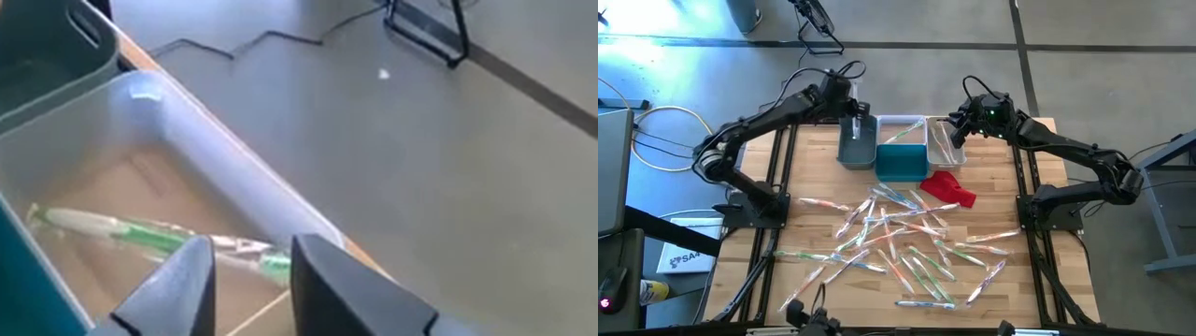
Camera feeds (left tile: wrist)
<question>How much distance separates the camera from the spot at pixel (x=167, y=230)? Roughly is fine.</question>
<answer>Approximately 15in</answer>
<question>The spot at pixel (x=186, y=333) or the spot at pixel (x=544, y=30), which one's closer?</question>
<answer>The spot at pixel (x=186, y=333)</answer>
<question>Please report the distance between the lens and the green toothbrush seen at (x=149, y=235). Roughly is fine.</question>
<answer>Approximately 14in</answer>
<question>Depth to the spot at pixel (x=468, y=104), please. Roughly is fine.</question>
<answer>Approximately 71in</answer>
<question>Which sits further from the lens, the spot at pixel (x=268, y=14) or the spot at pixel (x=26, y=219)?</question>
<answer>The spot at pixel (x=268, y=14)</answer>
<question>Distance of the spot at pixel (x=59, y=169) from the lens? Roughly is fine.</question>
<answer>Approximately 15in</answer>
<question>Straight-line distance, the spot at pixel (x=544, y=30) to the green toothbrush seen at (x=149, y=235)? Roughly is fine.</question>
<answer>Approximately 76in</answer>
